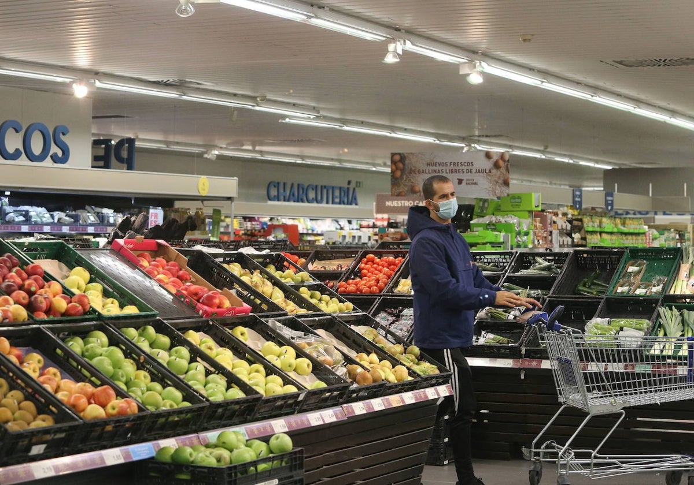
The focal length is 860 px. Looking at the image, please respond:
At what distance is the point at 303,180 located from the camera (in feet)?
89.6

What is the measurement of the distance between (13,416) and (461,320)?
8.93 ft

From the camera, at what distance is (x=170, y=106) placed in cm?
1544

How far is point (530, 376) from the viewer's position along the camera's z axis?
5898 mm

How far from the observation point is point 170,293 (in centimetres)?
444

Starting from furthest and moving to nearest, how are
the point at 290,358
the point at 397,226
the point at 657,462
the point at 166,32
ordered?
the point at 397,226, the point at 166,32, the point at 657,462, the point at 290,358

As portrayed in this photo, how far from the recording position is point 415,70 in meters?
12.0

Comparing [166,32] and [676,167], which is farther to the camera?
[676,167]

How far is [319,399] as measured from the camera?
3.90 m

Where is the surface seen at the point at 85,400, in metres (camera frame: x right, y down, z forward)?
(-0.92, 0.56, 3.02)

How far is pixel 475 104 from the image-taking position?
15.0 m

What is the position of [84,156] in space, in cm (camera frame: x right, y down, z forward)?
(-413, -135, 1351)

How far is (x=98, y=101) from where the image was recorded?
14.9m

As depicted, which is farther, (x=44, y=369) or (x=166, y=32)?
(x=166, y=32)

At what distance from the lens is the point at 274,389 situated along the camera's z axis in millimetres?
3725

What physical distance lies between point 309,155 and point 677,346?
19.2 m

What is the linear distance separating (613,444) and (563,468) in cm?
55

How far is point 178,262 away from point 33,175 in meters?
6.57

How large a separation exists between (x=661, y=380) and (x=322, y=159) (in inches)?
780

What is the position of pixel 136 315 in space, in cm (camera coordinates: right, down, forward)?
(-94, 33, 386)

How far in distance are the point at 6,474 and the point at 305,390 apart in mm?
1437

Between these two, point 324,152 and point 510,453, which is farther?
point 324,152

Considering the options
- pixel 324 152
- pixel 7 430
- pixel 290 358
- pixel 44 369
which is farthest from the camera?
pixel 324 152
